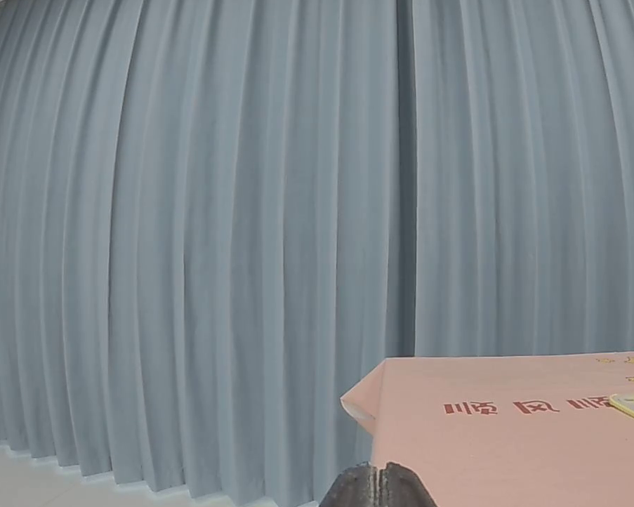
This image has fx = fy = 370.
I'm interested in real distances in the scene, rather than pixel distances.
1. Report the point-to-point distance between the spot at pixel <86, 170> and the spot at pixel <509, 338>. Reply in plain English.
Close to 186 cm.
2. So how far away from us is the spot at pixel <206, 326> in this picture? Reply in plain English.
Somewhere near 135 cm.
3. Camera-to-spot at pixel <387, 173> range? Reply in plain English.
122 cm from the camera.
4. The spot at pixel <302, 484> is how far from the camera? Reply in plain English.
The spot at pixel <302, 484> sits about 126 cm away.
